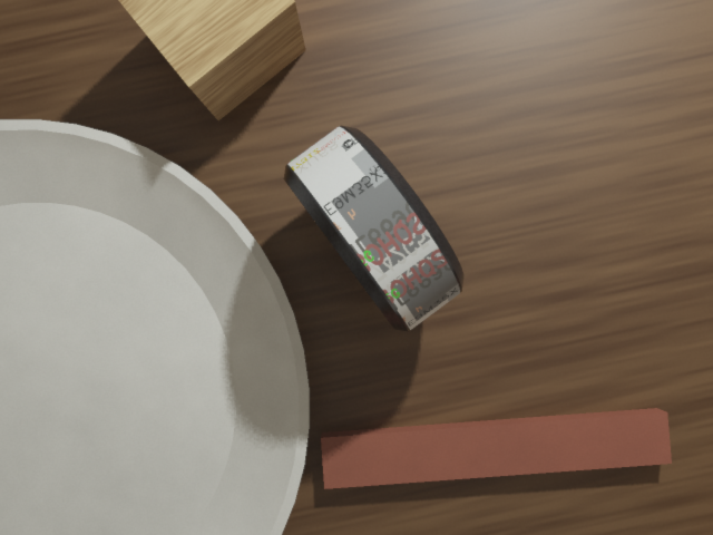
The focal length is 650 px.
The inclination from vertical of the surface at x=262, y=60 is 0 deg.
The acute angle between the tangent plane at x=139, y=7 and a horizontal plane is 0 deg.
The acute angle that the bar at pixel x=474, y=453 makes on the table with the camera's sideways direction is 4 deg.
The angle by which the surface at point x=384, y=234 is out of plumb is 83 deg.
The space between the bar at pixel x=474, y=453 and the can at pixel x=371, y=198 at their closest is 54 mm.
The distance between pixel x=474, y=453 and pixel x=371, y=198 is 140 mm.
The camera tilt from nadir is 1 deg.
